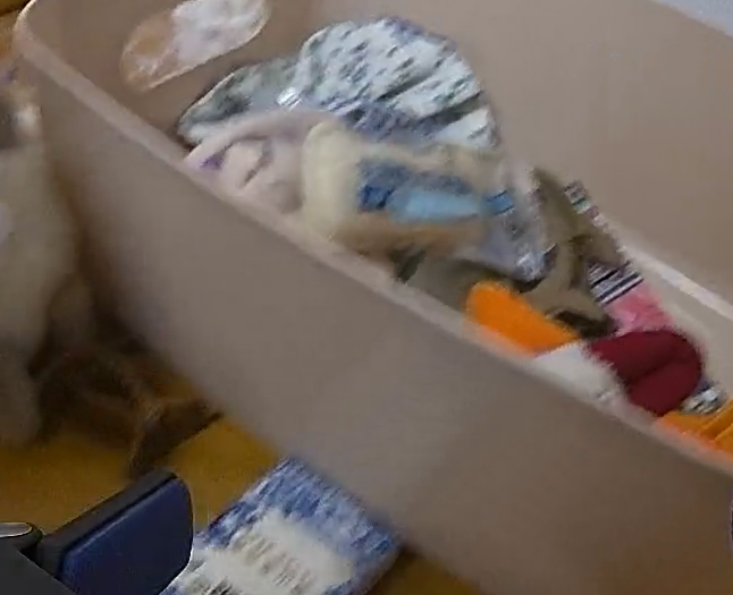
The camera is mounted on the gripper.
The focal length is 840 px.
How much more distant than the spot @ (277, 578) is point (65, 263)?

1.6 inches behind.

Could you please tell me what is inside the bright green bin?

The bin is actually beige, not bright green; it holds a mix of items.

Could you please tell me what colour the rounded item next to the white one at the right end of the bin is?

It is dark red, close to maroon.

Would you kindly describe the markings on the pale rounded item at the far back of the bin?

It is covered in small, dark bluish-grey marks on a whitish background.

